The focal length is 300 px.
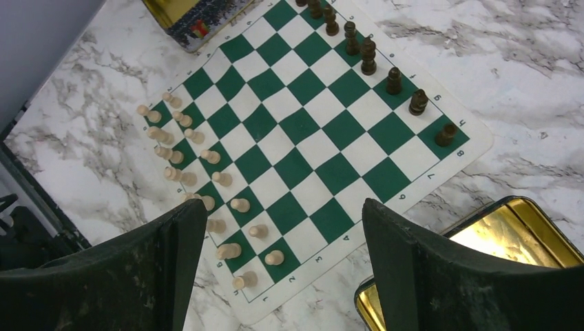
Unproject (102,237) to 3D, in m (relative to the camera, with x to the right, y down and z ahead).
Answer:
(-0.262, 0.096, 0.406)

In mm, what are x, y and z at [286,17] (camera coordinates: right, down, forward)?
(-9, -200, 399)

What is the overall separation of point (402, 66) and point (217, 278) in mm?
325

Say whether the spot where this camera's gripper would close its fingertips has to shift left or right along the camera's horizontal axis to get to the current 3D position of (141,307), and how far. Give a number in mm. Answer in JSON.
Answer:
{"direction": "left", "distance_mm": 39}

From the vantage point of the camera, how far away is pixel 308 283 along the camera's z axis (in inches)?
12.56

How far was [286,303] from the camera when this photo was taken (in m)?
0.322

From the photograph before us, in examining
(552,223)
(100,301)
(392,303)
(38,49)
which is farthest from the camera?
(38,49)

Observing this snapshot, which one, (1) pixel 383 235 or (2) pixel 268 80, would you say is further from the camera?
(2) pixel 268 80

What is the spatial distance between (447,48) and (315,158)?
0.194 m

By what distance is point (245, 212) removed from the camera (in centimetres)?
35.5

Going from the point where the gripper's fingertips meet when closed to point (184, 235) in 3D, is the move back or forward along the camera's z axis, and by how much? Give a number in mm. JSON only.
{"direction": "back", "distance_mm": 29}

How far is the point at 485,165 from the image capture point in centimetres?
29.9

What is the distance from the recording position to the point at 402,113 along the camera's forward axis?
1.085 feet

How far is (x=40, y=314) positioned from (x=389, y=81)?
1.059ft

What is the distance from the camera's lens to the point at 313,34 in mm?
382

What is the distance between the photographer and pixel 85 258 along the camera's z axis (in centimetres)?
7.6

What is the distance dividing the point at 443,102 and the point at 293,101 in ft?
0.556

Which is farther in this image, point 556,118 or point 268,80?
point 268,80

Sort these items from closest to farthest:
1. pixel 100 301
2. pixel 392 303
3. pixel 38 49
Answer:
pixel 100 301
pixel 392 303
pixel 38 49

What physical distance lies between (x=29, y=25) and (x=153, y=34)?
221 mm

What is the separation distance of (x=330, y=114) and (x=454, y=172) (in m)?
0.147

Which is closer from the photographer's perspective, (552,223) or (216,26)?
(552,223)

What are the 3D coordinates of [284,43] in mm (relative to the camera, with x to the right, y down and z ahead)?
(-12, -162, 391)

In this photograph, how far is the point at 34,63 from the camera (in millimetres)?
521

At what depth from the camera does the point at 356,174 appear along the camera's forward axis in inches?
12.97

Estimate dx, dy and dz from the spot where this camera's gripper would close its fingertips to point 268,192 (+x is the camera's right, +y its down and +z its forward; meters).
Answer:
(-0.025, 0.011, 0.204)

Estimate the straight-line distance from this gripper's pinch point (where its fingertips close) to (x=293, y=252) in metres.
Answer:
0.196
